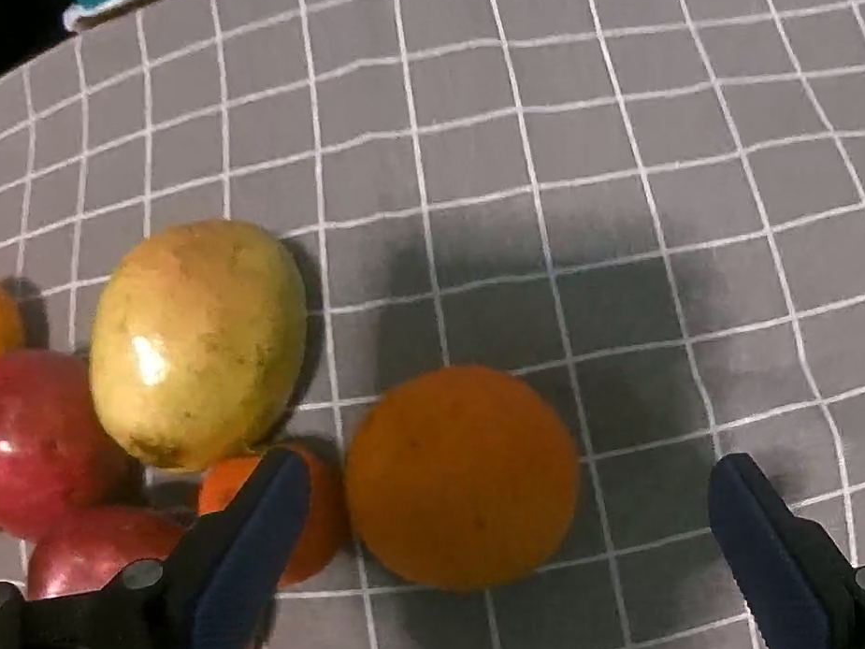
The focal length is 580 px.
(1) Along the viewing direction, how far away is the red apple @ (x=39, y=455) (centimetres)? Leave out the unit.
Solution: 13.1
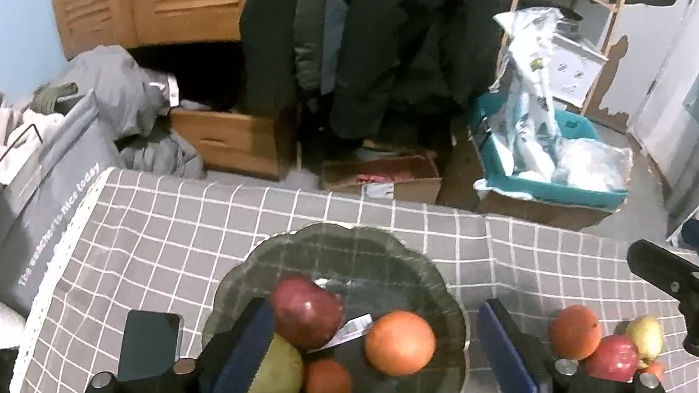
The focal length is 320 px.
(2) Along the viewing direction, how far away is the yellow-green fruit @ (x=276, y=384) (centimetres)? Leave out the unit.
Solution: 22.3
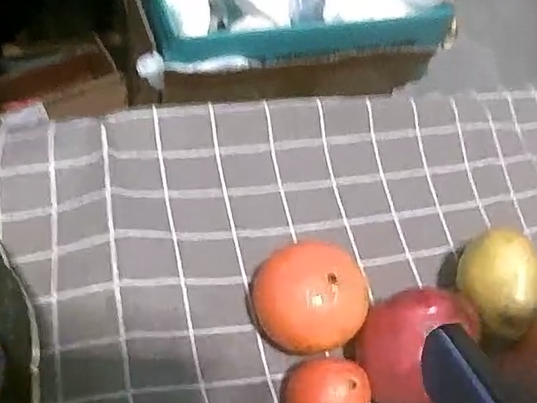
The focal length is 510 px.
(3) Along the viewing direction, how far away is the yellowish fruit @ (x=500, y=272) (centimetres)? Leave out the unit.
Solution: 27.1
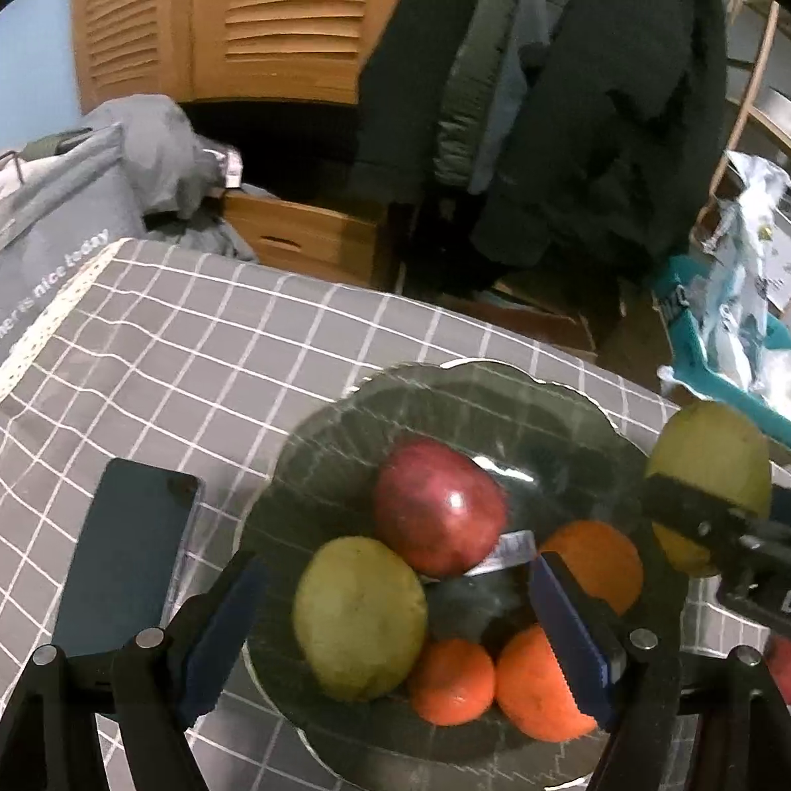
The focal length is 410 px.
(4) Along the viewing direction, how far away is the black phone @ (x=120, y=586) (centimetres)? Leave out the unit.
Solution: 18.5
